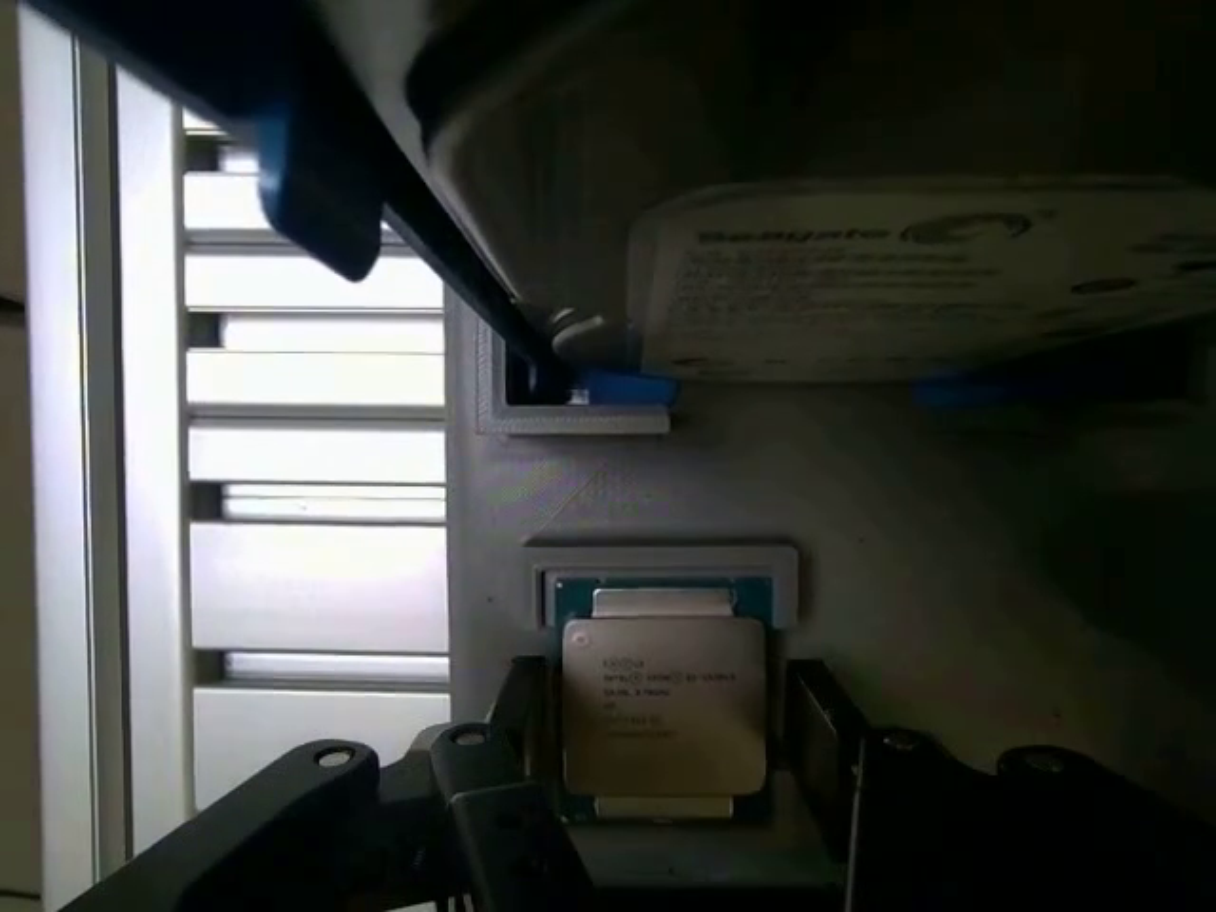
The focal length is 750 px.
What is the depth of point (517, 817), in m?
0.083
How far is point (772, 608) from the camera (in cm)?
15.2
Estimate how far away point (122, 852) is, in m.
0.177
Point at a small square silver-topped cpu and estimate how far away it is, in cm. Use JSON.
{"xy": [665, 694], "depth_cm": 14.8}
